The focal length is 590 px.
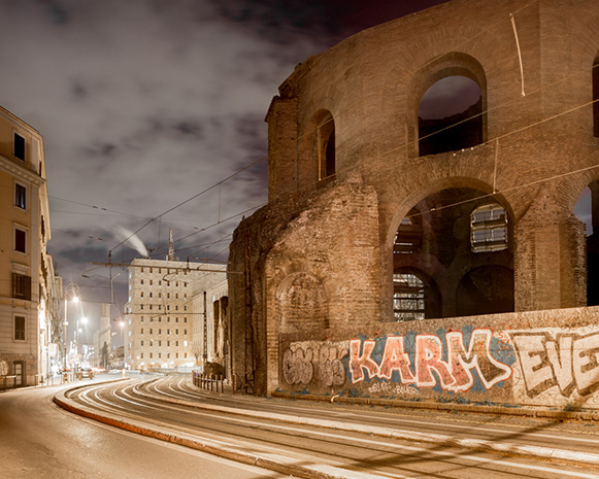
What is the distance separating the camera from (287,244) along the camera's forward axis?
65.2 ft

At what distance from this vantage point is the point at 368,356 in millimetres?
16296

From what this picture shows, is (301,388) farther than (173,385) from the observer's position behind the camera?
No

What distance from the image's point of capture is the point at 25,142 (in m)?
34.7

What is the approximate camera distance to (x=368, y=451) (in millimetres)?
7818

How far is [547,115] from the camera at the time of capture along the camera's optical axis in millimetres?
18198

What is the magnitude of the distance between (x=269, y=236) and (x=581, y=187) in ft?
35.1

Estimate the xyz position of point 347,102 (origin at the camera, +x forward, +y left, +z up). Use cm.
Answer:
(2287, -190, 537)

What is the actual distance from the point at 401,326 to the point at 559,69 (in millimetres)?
9979

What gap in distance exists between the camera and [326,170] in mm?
28121

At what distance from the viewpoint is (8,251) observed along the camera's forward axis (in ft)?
107

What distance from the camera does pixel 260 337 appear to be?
846 inches

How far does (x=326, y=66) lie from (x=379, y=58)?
11.2ft

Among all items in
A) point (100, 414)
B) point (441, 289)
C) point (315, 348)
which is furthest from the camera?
point (441, 289)

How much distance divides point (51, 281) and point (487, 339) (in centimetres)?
7042

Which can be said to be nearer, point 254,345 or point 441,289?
point 254,345

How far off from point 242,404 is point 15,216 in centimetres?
2230

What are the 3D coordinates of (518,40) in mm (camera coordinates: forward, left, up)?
(18958, -7133, 6492)

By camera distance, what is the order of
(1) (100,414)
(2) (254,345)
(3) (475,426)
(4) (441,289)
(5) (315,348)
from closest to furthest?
(3) (475,426) < (1) (100,414) < (5) (315,348) < (2) (254,345) < (4) (441,289)

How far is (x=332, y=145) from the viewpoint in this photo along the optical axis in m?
29.2

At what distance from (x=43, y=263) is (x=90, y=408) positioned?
35211mm

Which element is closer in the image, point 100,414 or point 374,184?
point 100,414

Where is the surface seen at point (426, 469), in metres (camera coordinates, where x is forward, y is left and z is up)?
(6.64, -1.44, -2.60)
